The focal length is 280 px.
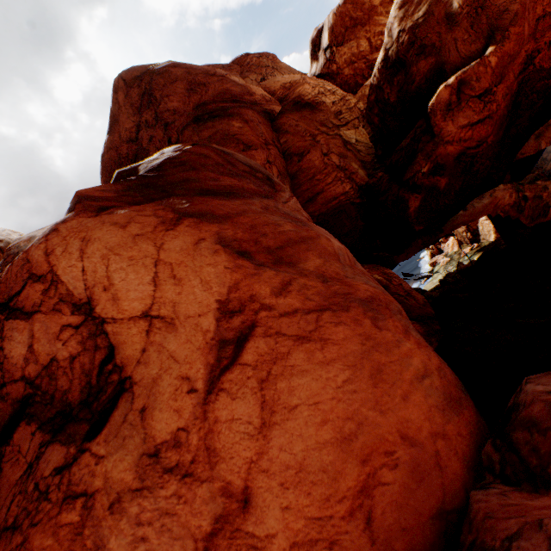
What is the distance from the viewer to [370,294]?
8391 millimetres

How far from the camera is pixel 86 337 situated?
721cm

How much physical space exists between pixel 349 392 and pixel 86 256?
787cm

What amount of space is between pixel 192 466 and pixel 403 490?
4518 mm

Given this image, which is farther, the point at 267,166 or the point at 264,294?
the point at 267,166

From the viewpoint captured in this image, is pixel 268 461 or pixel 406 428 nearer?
pixel 268 461

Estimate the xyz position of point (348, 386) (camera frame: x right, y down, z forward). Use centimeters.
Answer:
(174, 266, 658)

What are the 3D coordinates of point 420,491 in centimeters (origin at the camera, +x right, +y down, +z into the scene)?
(315, 468, 598)

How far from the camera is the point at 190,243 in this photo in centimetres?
805

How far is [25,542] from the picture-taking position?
5191 millimetres

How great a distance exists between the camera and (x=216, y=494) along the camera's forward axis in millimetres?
5277

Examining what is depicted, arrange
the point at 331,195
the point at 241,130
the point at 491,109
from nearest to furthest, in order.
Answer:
the point at 491,109 < the point at 241,130 < the point at 331,195

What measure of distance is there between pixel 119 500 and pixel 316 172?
20558 mm

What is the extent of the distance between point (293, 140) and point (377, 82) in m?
6.67

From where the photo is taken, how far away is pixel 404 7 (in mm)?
15766

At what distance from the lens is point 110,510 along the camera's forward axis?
5172 millimetres

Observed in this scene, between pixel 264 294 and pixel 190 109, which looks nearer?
pixel 264 294

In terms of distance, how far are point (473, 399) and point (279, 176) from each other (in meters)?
16.9

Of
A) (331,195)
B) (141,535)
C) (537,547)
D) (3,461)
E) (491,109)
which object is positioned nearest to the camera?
(537,547)

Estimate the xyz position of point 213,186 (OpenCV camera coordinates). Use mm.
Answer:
(-2487, -3601, 11133)

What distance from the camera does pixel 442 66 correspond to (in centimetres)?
1495

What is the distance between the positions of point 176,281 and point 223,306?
1.48 meters

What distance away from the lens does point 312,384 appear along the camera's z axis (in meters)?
6.47
